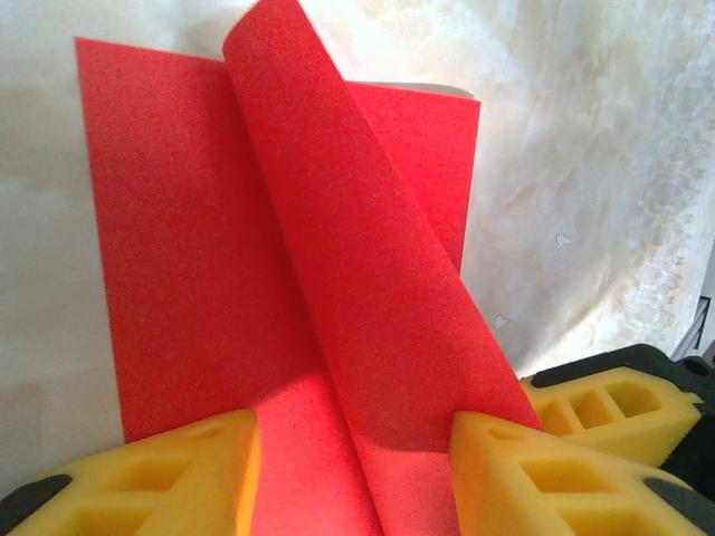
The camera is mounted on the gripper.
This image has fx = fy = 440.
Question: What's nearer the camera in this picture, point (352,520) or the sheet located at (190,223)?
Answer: The sheet located at (190,223), by the look of it.

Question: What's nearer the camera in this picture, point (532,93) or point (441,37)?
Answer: Point (441,37), by the look of it.

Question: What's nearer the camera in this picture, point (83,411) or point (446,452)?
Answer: Point (83,411), by the look of it.

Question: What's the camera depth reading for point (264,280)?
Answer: 87 mm, roughly.

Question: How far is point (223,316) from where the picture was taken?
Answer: Somewhere near 83 mm.

